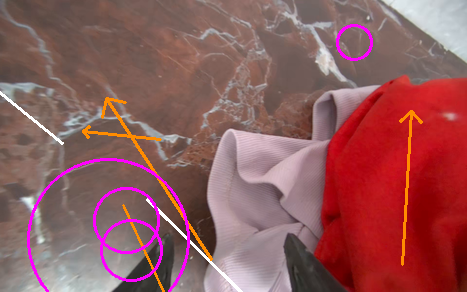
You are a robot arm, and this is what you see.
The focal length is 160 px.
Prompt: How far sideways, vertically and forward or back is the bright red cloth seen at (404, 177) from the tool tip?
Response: 9.4 cm to the right, 3.6 cm up and 0.8 cm forward.

